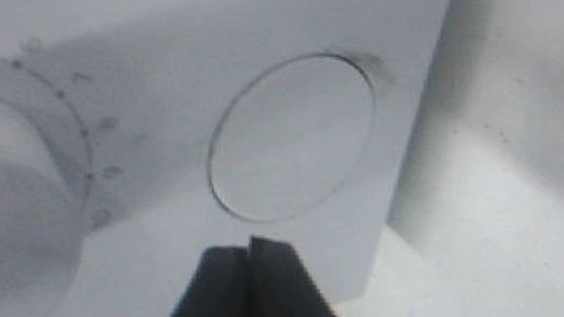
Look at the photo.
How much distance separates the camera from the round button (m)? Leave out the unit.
0.146
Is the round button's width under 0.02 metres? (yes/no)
No.
